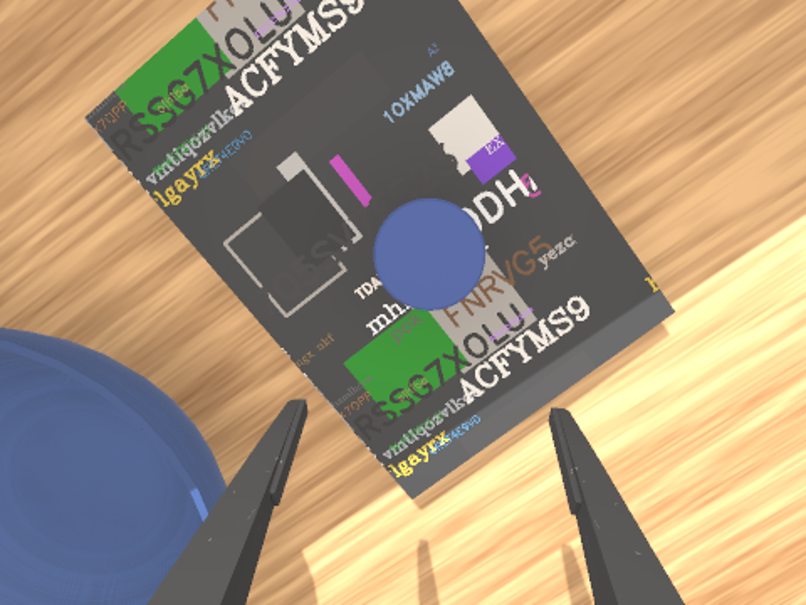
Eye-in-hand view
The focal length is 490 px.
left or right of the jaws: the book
Left.
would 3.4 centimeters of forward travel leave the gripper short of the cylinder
Yep.
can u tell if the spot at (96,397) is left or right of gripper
Left.
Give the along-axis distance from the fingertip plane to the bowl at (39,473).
6.1 centimeters.
